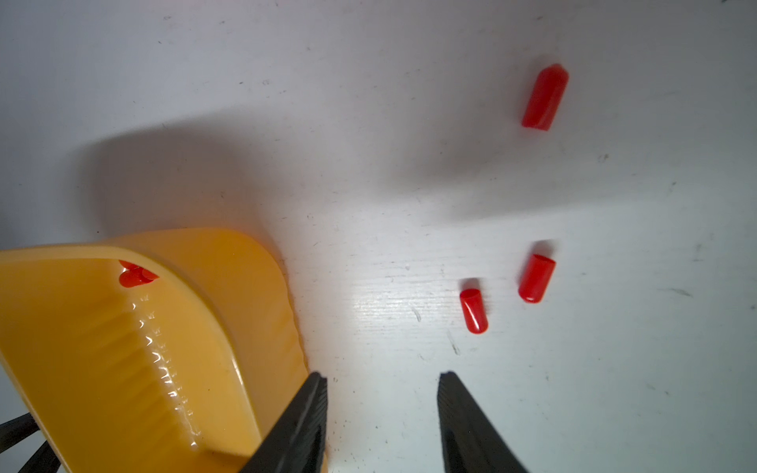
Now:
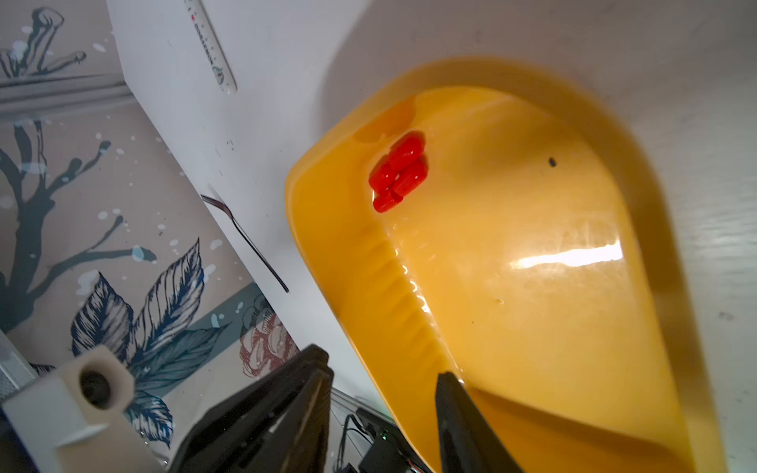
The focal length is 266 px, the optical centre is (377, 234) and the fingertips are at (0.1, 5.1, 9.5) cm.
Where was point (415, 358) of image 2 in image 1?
[145, 430]
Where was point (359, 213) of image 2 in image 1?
[98, 285]
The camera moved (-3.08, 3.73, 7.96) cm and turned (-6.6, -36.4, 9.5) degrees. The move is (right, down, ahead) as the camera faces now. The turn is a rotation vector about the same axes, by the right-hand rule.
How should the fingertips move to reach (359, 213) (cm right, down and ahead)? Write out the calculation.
Match in image 1: (98, 285)
Lens distortion: small, but non-square pixels can throw off triangulation
Estimated depth: about 17.8 cm
Right of the camera = (x - centre x) * depth / focal length = (359 - 377) * 17.8 / 266 = -1.2 cm
Down from the camera = (y - centre y) * depth / focal length = (213 - 234) * 17.8 / 266 = -1.4 cm
From the fingertips = (right, down, depth) - fingertips = (-1.2, -1.4, 17.8) - (0.1, 5.1, 9.5) = (-1.3, -6.5, 8.3) cm
Between the fingers? no
